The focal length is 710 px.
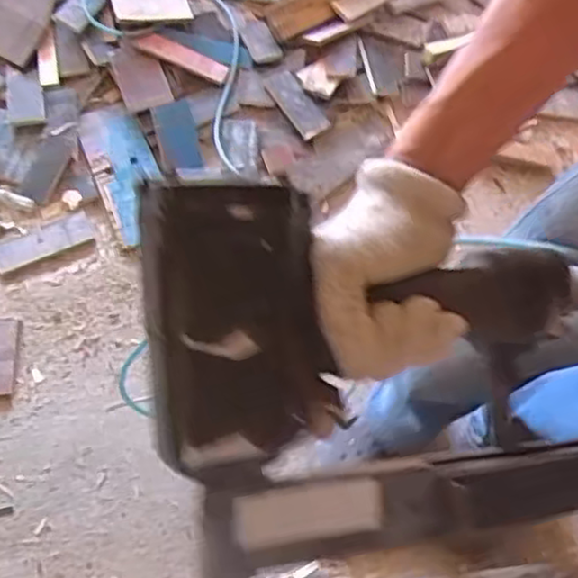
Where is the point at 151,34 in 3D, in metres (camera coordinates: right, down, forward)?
(-0.286, -0.529, 1.426)

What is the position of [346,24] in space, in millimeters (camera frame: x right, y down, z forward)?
(125, -575, 1507)

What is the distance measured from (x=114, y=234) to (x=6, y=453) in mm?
430

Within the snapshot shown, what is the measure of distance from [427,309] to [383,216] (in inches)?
2.24

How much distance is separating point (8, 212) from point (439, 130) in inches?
44.21

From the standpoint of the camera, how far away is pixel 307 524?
39.9 centimetres

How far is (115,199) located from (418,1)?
2.781 feet

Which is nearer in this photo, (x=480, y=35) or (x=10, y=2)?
(x=480, y=35)

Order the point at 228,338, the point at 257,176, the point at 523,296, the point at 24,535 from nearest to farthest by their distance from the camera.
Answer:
the point at 228,338
the point at 523,296
the point at 24,535
the point at 257,176

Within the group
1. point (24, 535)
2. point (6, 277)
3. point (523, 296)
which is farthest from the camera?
point (6, 277)

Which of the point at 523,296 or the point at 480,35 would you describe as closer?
the point at 480,35

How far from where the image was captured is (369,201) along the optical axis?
39.6cm

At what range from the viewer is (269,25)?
150.1 cm

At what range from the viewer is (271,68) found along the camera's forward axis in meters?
1.489

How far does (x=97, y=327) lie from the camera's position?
4.178ft

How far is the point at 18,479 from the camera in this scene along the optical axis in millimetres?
1160

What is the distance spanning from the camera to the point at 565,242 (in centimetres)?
57.4

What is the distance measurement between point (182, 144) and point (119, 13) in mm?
308

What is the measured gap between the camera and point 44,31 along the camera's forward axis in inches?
54.37

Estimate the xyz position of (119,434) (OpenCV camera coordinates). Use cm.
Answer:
(-28.5, 24.2, 119.7)

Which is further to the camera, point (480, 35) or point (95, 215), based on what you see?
point (95, 215)

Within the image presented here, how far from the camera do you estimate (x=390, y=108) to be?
1.499m

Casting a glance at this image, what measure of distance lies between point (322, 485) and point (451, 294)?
131mm
